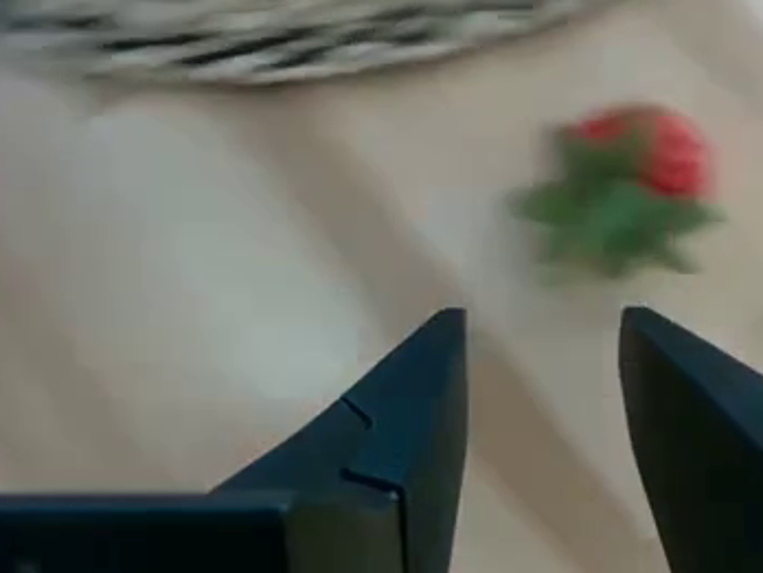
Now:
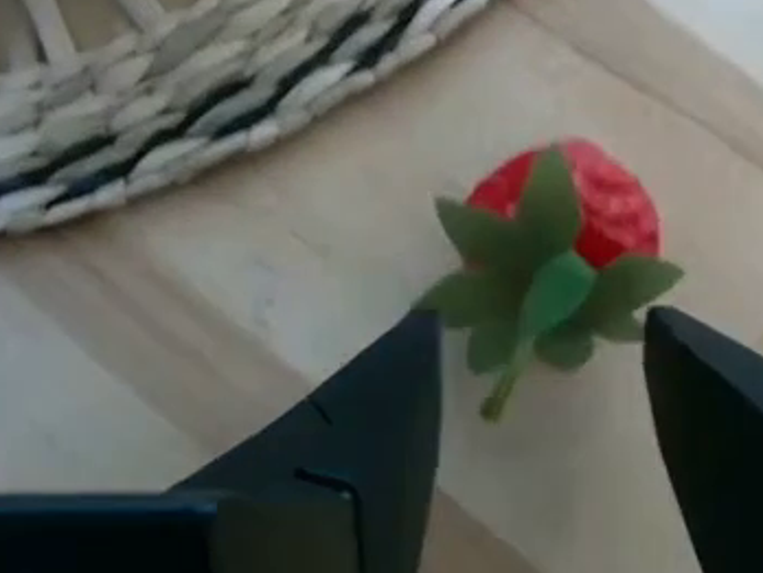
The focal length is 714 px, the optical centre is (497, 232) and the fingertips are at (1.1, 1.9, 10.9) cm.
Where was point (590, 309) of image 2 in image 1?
[646, 226]
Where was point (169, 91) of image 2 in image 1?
[370, 3]
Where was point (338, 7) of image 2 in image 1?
out of view
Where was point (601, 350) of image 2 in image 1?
[645, 271]
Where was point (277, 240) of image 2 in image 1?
[422, 131]
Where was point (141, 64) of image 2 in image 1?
out of view
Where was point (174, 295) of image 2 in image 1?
[339, 154]
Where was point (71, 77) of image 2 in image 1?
out of view
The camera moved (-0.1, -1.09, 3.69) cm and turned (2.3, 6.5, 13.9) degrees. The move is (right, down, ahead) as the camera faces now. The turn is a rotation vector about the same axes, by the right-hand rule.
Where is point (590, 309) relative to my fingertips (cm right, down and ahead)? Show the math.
Same point in image 1: (646, 226)
Lens distortion: small
With the camera's turn undone = (646, 226) rotated by (-2.3, -6.5, -13.9) degrees = (562, 229)
Shift in y = 229 − 309 = -80 px
Pixels from centre = 229 − 232 = -3 px
Depth = (focal length × move down − pixels from centre × move ahead) ÷ shift = (714 × (-1.09) − (-3) × 3.69) ÷ (-80) = (-778.26 − (-11.07)) ÷ (-80) = -767.19 ÷ (-80) = 9.6 cm
Right of the camera = (x − centre x) × depth ÷ focal length = (590 − 497) × 9.6 ÷ 714 = 1.3 cm
Down from the camera = (y − centre y) × depth ÷ focal length = (309 − 232) × 9.6 ÷ 714 = 1.0 cm
Offset = (right, down, depth) − fingertips = (1.3, 1.0, 9.6) − (1.1, 1.9, 10.9) = (0.2, -0.9, -1.3) cm
Would the fingertips close on that exact spot? maybe
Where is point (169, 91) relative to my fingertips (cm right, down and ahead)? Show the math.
Same point in image 1: (370, 3)
Lens distortion: small
With the camera's turn undone = (370, 3) rotated by (-2.3, -6.5, -13.9) degrees = (237, 75)
Shift in x = 237 − 169 = 68 px
Pixels from centre = 237 − 497 = -260 px
Depth = (focal length × move right − pixels from centre × move ahead) ÷ shift = (714 × (-0.1) − (-260) × 3.69) ÷ 68 = (-71.4 − (-959.4)) ÷ 68 = 888 ÷ 68 = 13.1 cm
Right of the camera = (x − centre x) × depth ÷ focal length = (169 − 497) × 13.1 ÷ 714 = -6.0 cm
Down from the camera = (y − centre y) × depth ÷ focal length = (91 − 232) × 13.1 ÷ 714 = -2.6 cm
Offset = (right, down, depth) − fingertips = (-6.0, -2.6, 13.1) − (1.1, 1.9, 10.9) = (-7.1, -4.5, 2.2) cm
Would the fingertips close on that exact spot? no
